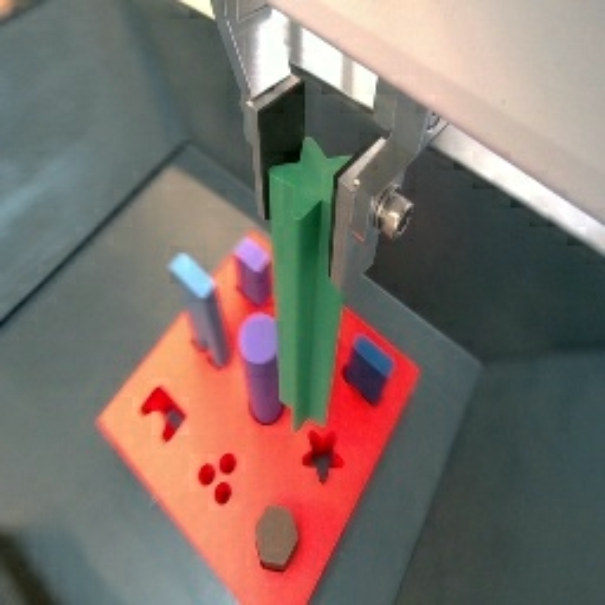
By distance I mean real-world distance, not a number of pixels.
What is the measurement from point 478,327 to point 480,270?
0.187 ft

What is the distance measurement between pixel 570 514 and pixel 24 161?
2.107ft

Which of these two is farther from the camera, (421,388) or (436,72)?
(421,388)

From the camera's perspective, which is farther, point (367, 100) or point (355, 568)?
point (367, 100)

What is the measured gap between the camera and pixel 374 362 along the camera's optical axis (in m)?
0.33

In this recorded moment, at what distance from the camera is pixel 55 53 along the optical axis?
0.48 meters

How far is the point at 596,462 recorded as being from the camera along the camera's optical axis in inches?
11.75

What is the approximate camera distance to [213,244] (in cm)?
50.5

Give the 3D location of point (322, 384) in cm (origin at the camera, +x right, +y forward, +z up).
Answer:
(1.5, 21.2, -3.5)

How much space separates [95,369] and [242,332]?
0.25 metres

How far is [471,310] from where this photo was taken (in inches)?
16.39

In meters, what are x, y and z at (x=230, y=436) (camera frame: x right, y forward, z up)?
(-0.062, 0.351, -0.096)

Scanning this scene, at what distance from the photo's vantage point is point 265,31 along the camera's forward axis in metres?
0.12

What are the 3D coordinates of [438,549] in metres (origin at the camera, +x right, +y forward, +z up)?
(0.132, 0.338, -0.172)

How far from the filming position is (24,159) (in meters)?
0.46

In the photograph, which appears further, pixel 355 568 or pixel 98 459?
pixel 98 459

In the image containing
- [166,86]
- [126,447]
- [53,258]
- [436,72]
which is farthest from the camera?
[166,86]

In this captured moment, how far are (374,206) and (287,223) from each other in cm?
3.9

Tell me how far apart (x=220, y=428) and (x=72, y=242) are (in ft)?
1.01

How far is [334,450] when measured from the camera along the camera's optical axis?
353 mm

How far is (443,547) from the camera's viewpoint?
1.106ft

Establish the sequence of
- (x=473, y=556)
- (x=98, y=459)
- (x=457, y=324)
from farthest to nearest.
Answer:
(x=457, y=324)
(x=98, y=459)
(x=473, y=556)

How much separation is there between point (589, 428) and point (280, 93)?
34.9cm
